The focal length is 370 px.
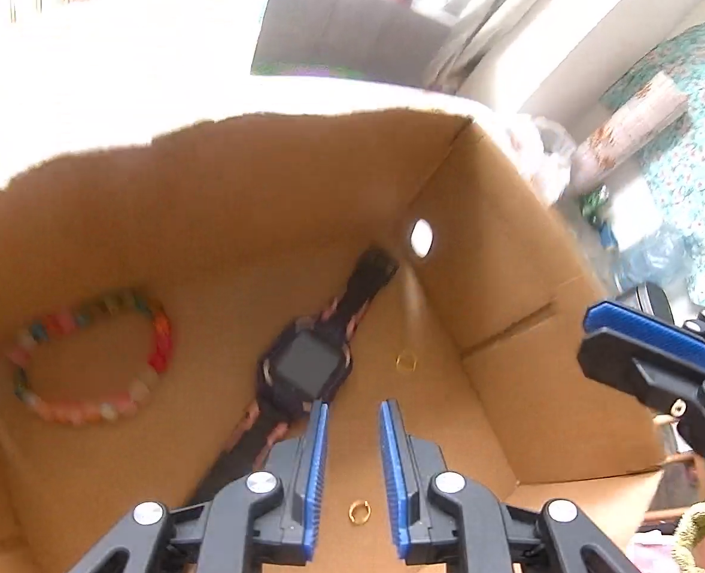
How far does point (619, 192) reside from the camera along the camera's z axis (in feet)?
4.579

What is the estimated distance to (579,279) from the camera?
0.145 m

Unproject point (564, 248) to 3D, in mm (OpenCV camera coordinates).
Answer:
(95, -19, 148)

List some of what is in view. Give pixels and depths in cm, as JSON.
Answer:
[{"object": "watch", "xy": [307, 369], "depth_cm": 17.8}, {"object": "cardboard box", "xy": [497, 282], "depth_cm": 18.7}]

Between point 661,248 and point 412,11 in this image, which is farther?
point 661,248

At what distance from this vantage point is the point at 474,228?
18.9 cm

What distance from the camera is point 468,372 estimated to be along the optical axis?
0.223 metres

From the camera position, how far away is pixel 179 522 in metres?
0.063

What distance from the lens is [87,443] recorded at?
0.418 feet

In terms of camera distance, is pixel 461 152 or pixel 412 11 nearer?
pixel 461 152

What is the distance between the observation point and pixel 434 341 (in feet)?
0.740

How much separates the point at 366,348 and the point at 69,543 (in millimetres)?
195

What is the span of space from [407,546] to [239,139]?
130 millimetres

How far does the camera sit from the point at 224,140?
0.114 meters

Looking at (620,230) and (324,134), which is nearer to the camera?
(324,134)

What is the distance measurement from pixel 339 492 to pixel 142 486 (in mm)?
100

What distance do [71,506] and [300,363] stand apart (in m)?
0.139

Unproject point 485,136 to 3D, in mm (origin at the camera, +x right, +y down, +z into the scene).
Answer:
(65, -75, 164)
